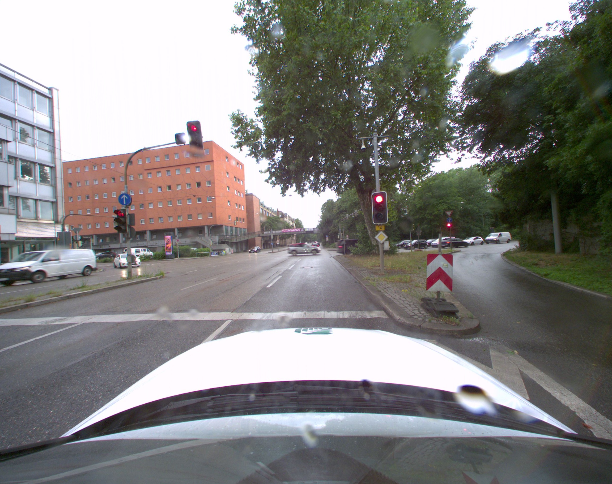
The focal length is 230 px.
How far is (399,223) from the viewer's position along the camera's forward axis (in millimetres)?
64853

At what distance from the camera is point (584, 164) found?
6928 mm

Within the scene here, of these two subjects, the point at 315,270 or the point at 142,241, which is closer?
the point at 315,270

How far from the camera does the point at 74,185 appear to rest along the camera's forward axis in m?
63.3

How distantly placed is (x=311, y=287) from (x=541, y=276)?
10.2m

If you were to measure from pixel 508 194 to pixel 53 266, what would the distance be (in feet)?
109

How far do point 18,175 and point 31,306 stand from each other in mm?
24780

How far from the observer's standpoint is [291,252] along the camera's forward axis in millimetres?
30048

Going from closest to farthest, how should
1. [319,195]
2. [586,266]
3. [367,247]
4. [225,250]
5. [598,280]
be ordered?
[598,280], [586,266], [367,247], [319,195], [225,250]

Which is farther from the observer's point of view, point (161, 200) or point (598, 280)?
point (161, 200)

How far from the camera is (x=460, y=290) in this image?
7138mm

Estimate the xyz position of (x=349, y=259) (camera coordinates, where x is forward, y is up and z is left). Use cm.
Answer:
(1825, -146, -315)

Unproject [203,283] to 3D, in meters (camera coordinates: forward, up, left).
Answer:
(9.37, -1.74, 4.37)

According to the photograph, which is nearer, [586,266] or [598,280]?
[598,280]

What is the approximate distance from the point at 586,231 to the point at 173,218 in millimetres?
68197

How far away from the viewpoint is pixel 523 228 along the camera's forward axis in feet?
65.3

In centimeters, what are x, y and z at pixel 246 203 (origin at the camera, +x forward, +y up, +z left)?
(7873, 1259, 2203)

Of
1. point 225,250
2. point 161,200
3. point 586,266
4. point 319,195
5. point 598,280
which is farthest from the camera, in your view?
point 161,200

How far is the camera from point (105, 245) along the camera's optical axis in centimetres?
6099

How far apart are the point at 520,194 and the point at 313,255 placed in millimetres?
19027

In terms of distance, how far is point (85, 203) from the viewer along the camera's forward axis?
62666 mm

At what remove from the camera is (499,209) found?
73.1 feet

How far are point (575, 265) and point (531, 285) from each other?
189 inches
